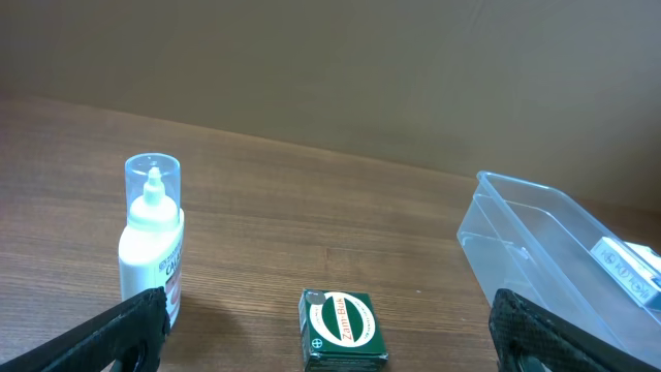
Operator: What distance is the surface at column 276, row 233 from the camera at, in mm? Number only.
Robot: 390
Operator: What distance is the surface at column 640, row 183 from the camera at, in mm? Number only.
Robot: 733
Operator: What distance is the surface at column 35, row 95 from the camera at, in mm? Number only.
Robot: 534
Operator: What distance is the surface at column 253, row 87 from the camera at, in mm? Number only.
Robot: 560
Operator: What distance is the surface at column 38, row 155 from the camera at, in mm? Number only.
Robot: 404
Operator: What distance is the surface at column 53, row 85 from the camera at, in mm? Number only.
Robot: 529
